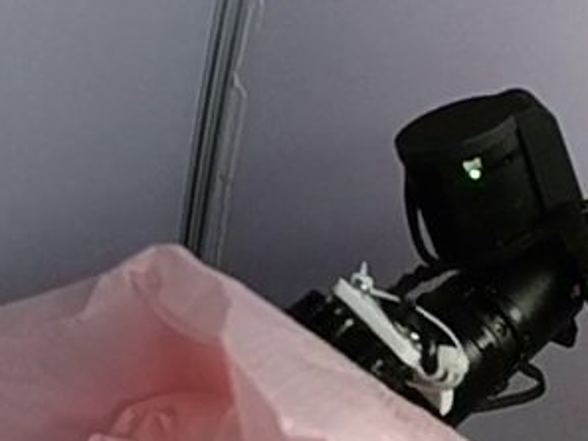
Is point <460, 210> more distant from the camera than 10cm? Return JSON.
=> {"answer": true}
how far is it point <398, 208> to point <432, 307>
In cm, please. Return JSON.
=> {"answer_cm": 52.0}
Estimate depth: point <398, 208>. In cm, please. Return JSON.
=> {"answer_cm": 78.7}
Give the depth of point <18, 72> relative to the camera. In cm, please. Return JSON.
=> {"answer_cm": 68.6}
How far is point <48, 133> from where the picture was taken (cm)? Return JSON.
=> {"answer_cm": 75.1}
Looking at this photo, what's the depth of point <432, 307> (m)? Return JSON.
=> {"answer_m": 0.275}
